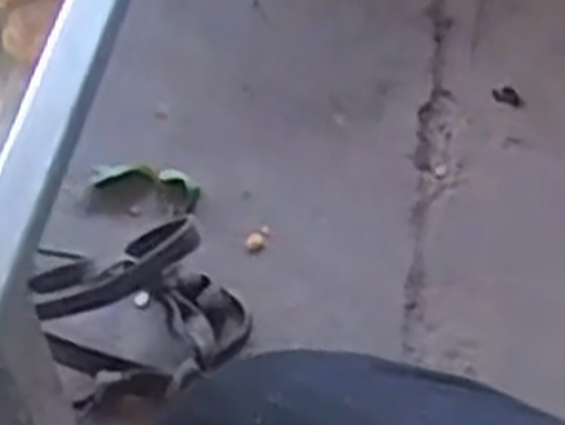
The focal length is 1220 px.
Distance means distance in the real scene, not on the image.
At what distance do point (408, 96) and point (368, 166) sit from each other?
0.075m

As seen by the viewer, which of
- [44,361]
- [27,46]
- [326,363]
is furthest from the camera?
[44,361]

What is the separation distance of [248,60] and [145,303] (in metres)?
0.270

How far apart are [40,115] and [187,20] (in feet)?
2.178

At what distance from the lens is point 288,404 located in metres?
0.444

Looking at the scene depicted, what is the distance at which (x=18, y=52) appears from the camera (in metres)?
0.548

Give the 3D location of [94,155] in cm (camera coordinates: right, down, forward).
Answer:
(-15.5, -4.7, 102.1)

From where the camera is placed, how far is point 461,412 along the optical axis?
0.456 meters

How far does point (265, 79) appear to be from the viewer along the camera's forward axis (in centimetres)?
107.9

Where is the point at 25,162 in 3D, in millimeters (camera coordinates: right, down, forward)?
(-93, -18, 450)

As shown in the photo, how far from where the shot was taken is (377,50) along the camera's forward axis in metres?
1.091

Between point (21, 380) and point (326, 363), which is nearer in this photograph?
point (326, 363)

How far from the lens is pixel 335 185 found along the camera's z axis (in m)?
1.016

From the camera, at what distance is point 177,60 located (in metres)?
1.085

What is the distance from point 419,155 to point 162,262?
0.246 meters

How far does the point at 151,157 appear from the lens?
102.3 centimetres

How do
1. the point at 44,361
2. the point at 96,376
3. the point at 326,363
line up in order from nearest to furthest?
the point at 326,363
the point at 44,361
the point at 96,376

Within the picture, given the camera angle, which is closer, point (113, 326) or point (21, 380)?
point (21, 380)

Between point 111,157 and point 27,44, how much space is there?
18.73 inches

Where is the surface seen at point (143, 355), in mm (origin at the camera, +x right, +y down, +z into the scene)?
(-102, 104, 910)

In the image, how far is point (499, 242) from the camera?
3.286 ft

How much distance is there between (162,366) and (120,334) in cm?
4.3

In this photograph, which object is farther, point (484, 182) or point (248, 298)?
point (484, 182)
